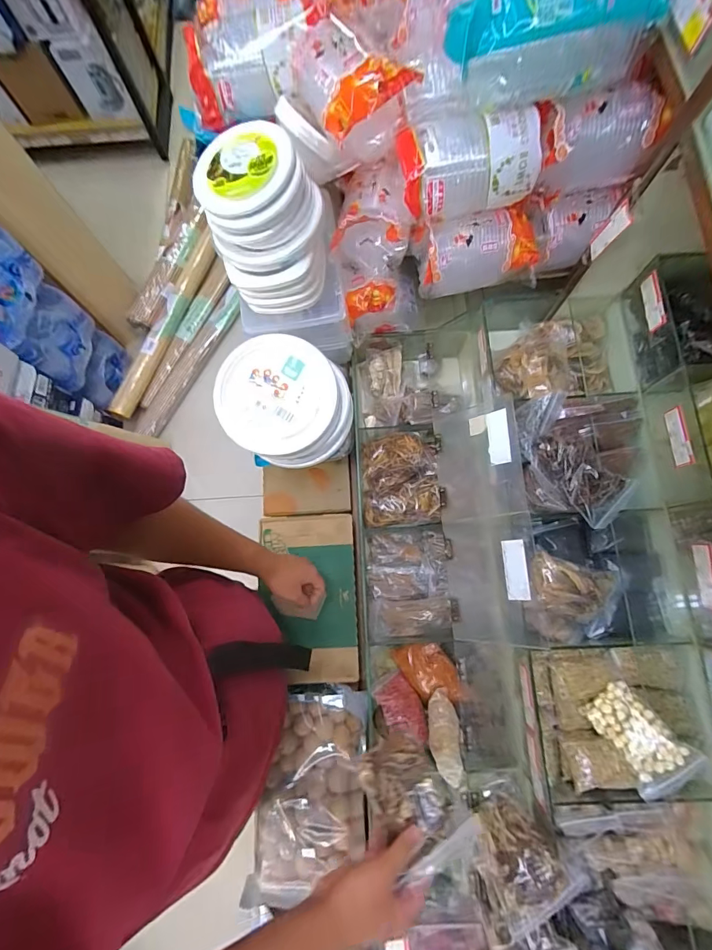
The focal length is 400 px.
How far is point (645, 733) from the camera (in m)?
0.55
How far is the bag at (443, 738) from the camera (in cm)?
66.2
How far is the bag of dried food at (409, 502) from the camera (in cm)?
80.7
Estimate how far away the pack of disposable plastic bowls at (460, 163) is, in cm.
57.6
